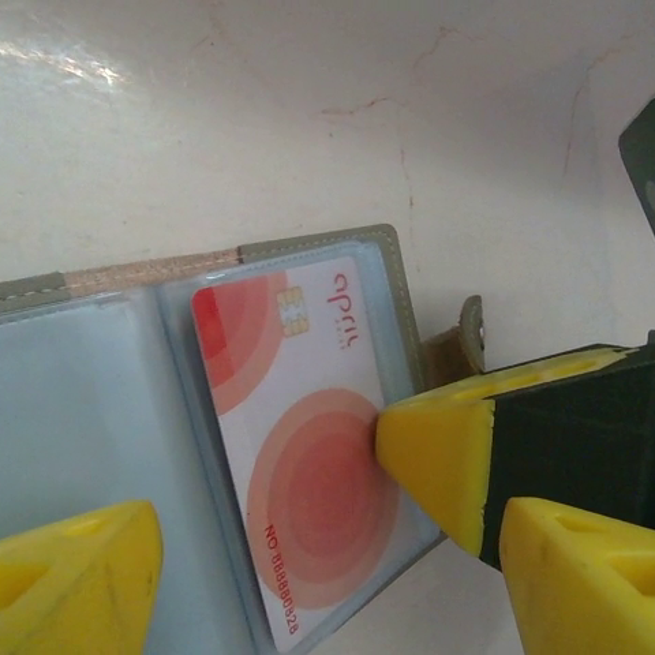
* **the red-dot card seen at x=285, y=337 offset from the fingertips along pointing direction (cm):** 4.7
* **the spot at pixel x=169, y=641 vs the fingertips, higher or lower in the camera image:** lower
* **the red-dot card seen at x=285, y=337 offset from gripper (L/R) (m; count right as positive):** -0.010
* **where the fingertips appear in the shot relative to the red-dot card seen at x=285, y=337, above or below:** below
